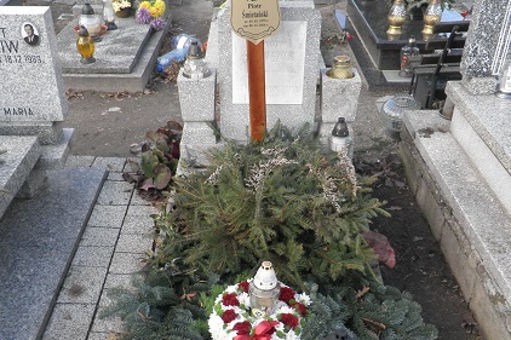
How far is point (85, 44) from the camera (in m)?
3.995
